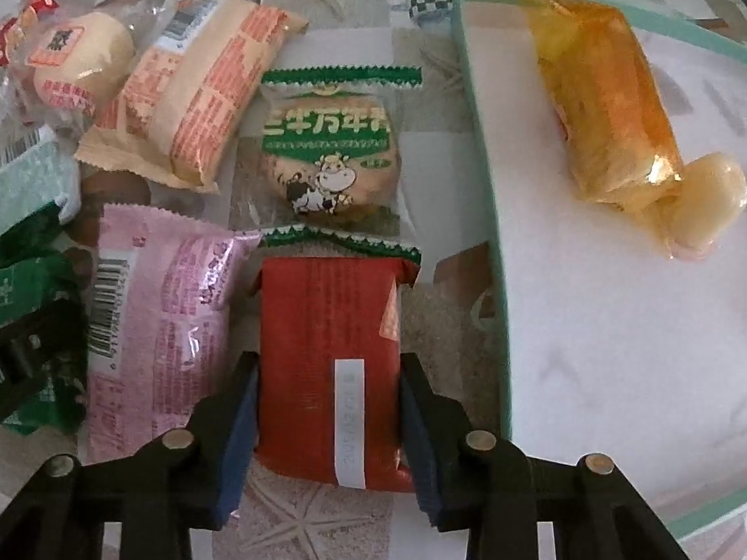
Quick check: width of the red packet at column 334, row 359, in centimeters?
3.9
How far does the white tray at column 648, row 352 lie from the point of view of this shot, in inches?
4.7
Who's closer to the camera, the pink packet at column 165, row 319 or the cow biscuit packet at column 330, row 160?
pink packet
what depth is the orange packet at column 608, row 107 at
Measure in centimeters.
10.3
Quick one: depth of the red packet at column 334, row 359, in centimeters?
11.0
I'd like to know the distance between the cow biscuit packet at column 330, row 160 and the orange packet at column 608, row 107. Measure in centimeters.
9.8
